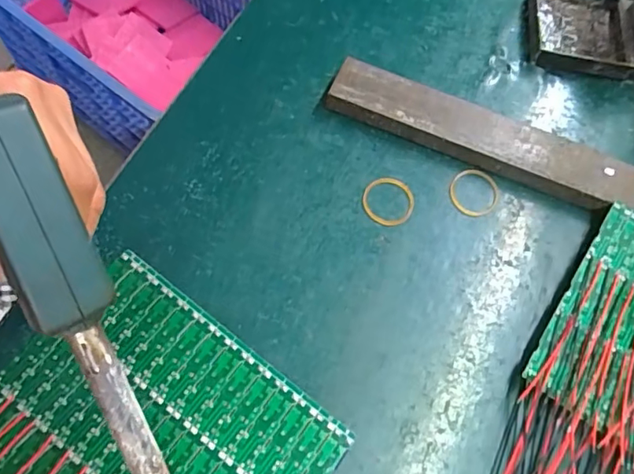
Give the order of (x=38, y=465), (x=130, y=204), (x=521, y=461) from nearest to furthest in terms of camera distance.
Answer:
(x=38, y=465) → (x=521, y=461) → (x=130, y=204)

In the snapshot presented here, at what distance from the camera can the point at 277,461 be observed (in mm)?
250

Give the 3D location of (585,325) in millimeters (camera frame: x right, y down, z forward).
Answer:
(144, 47, 286)

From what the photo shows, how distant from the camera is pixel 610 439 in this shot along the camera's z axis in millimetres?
264

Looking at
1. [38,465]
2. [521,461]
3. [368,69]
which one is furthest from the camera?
[368,69]

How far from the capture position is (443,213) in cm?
32.2

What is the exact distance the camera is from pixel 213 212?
0.310m

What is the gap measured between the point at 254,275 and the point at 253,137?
9.0 centimetres

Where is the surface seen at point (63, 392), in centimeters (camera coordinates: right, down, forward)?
(-11.8, 7.2, 25.4)

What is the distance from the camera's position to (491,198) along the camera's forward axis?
1.081ft

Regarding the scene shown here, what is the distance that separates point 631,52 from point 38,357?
41.4cm

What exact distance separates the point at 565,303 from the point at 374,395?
4.57 inches

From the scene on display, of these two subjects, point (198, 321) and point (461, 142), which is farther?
point (461, 142)

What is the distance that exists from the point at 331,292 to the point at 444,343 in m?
0.067

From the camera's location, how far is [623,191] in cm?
31.7

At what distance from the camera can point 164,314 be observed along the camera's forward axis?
0.272 m

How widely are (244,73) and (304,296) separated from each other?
16.0cm

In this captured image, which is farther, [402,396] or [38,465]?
[402,396]

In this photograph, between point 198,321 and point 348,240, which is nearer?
point 198,321

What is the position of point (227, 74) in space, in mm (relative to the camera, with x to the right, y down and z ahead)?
(-60, -109, 351)

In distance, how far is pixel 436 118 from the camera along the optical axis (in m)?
0.330

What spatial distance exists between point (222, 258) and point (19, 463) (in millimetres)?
131

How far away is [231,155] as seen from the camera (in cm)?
32.6
